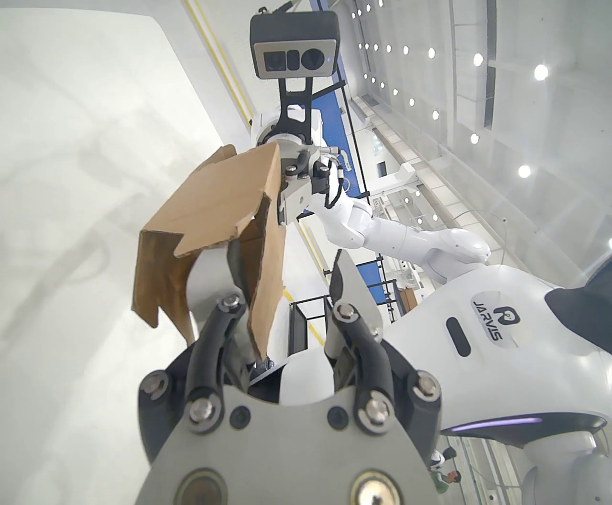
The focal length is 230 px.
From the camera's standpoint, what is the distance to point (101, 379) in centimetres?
21.7

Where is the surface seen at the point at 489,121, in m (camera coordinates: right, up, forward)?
(3.531, 2.421, 3.838)

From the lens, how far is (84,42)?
10.82 inches

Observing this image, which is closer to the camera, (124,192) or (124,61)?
(124,192)

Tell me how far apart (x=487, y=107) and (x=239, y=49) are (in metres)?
4.274

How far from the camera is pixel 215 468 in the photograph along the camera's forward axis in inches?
1.91

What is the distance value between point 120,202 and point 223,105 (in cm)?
249.6

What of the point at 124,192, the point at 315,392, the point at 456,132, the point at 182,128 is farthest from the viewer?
the point at 456,132

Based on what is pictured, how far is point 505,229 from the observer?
13.644 feet

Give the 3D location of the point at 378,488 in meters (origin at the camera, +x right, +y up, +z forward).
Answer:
(0.018, -0.049, 0.045)

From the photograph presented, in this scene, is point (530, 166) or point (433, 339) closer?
point (433, 339)

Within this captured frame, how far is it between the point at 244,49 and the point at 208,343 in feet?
10.293

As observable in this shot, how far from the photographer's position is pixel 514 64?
2.901m

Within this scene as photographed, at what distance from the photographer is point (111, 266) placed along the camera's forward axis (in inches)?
10.21

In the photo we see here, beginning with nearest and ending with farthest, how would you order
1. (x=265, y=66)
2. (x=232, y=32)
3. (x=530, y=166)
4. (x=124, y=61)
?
(x=265, y=66) < (x=124, y=61) < (x=232, y=32) < (x=530, y=166)

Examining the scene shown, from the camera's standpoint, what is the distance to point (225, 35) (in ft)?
7.219

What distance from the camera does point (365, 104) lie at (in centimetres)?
621.0

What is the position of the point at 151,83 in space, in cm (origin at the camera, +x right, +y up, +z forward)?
(-25.8, 31.7, 39.7)

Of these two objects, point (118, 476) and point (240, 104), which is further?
point (240, 104)

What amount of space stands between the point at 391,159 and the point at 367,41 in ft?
9.977

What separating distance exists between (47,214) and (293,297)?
8.122 ft

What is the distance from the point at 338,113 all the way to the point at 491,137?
3339 millimetres

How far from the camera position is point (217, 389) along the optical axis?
2.46 inches
